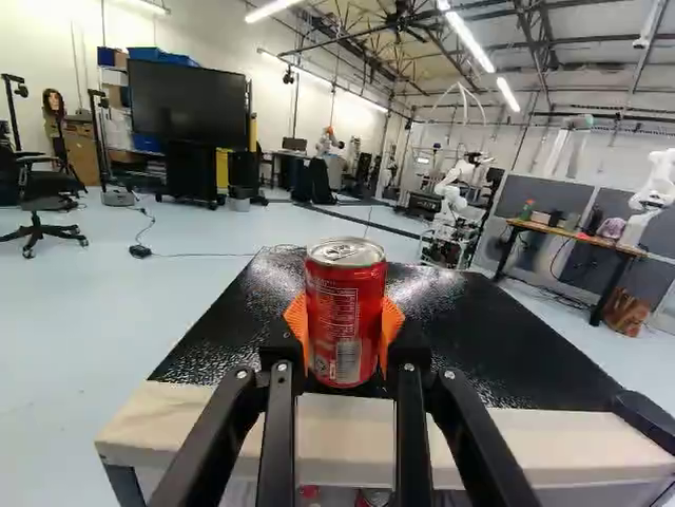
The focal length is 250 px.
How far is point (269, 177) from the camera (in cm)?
701.9
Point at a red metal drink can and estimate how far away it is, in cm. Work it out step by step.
Location: (346, 317)
Opposite edges: (345, 238), (345, 387)
Size in pixels = 387 - 238 = 149 px
Real size ~ 11.0 cm
Depth = focal length * real size / size in pixels = 250 * 11.0 / 149 = 18.5 cm
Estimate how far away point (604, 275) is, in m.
2.521
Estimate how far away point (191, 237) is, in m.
2.664
